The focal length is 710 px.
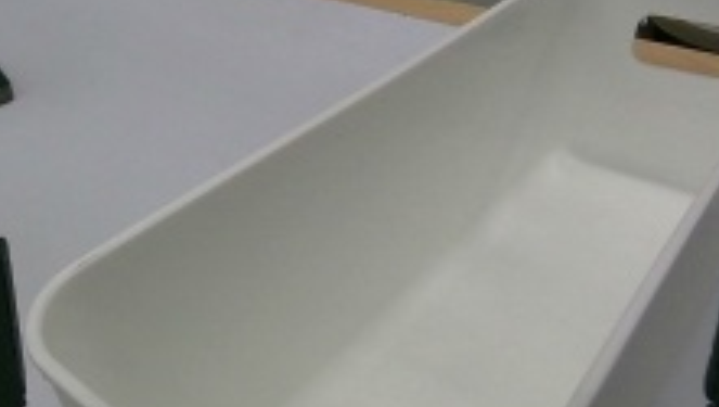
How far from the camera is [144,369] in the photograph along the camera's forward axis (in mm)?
167

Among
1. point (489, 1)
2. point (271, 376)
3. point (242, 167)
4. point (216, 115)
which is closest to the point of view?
point (242, 167)

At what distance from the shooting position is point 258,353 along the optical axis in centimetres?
20.3

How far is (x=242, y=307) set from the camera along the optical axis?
191 millimetres

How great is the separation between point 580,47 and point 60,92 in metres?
0.308

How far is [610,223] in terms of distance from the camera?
0.308 meters

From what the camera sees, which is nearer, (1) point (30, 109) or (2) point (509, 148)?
(2) point (509, 148)

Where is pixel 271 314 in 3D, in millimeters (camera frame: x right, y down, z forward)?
(-26, 32, 203)

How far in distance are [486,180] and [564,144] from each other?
0.213 ft

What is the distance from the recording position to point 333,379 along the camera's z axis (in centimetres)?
23.4

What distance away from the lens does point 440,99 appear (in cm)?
24.3

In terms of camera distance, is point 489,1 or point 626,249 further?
point 489,1

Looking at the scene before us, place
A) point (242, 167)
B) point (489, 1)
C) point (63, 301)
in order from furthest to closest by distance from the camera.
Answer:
point (489, 1) → point (242, 167) → point (63, 301)

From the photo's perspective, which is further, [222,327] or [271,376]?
[271,376]

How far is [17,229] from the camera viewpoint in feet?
1.018

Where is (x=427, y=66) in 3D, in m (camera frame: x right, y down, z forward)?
(0.021, -0.043, 0.228)

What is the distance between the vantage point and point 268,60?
0.464 meters

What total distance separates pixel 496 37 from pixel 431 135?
0.047m

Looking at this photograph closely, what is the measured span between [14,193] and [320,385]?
0.201 meters

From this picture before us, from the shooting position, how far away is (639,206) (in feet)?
1.041

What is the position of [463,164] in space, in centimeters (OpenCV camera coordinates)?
(3.9, -1.5, 27.4)

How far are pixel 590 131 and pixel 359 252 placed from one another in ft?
0.512

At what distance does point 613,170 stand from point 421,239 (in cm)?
12.1
